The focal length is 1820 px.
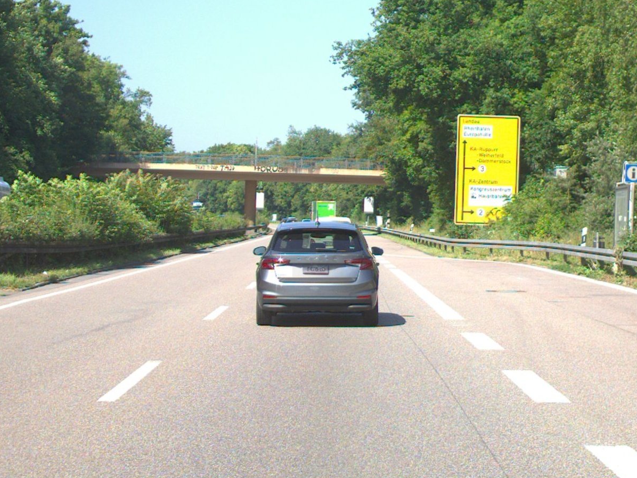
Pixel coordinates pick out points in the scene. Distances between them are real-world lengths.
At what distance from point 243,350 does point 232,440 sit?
26.7 ft

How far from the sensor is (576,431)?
1316 centimetres

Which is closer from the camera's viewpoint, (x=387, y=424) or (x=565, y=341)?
(x=387, y=424)

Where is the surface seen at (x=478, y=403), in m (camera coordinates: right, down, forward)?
(1.33, 1.35, 15.14)

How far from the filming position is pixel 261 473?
10.9 meters

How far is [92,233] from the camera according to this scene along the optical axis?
161 ft

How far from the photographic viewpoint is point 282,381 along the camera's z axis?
55.5ft

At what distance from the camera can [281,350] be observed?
68.2ft

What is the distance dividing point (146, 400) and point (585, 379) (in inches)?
176

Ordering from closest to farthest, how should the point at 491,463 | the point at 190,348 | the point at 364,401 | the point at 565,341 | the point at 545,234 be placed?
the point at 491,463 < the point at 364,401 < the point at 190,348 < the point at 565,341 < the point at 545,234

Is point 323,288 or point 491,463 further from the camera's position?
point 323,288

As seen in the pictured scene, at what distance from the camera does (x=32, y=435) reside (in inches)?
500

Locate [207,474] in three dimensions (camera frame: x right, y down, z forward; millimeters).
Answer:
(-651, 1379, 10797)

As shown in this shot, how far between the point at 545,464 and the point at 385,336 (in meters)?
11.8

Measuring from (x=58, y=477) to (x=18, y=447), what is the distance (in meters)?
1.48

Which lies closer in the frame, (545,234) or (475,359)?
(475,359)

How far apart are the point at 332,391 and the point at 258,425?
265 centimetres

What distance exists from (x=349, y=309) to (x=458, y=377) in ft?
21.2

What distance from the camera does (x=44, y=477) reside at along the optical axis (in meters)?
10.7

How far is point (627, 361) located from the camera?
63.3 feet

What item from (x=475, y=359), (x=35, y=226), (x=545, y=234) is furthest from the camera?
(x=545, y=234)

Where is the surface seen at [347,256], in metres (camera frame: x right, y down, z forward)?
(0.38, 0.23, 23.79)

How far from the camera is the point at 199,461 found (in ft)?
37.4
